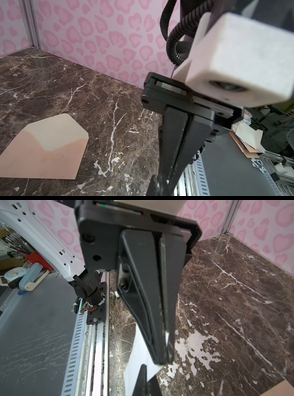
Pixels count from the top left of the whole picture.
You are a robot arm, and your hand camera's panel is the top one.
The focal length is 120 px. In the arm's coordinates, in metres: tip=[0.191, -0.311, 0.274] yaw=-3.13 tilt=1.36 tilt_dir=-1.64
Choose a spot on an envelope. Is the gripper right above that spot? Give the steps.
Envelope: pixel (42, 153)
Where the gripper would land: (156, 182)
Error right in the image ≈ -0.204 m
Error up in the image ≈ 0.138 m
Image right, in the arm's axes = (cos(yaw), sin(yaw)) = (cos(-3.13), sin(-3.13)) = (-1.000, -0.012)
Image up, in the arm's axes = (-sin(yaw), cos(yaw)) = (0.012, -1.000)
Move = error right × image right + error up × image up = -0.204 × (-1.000, -0.012) + 0.138 × (0.012, -1.000) = (0.206, -0.136) m
Target = tip + move = (0.191, -0.311) + (0.206, -0.136) = (0.397, -0.447) m
Length of the move = √(0.206² + (-0.136)²) = 0.247 m
Lined up (within 0.02 m)? 0.247 ≥ 0.02, so no
